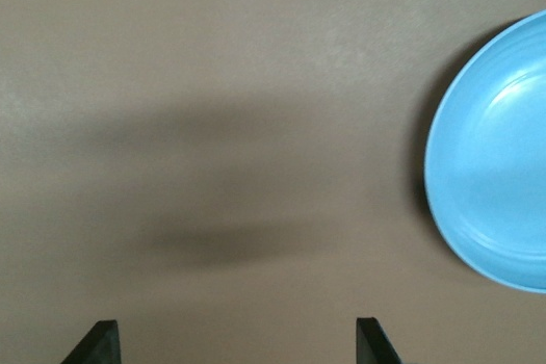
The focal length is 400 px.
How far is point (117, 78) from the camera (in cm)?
29.3
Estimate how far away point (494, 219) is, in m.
0.294
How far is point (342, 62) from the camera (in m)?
0.282
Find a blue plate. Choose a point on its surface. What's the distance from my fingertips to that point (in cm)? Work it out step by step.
Where the fingertips would meet: pixel (238, 324), depth: about 16.4 cm
Blue plate: pixel (511, 154), depth: about 28.3 cm
Forward = object depth - fingertip depth = 28.3 - 16.4 = 11.9 cm
Right of the fingertips: about 18.5 cm
Down from the fingertips: about -7.6 cm
Straight-line distance = sqrt(forward^2 + right^2 + down^2) = sqrt(11.9^2 + 18.5^2 + (-7.6)^2) = 23.3 cm
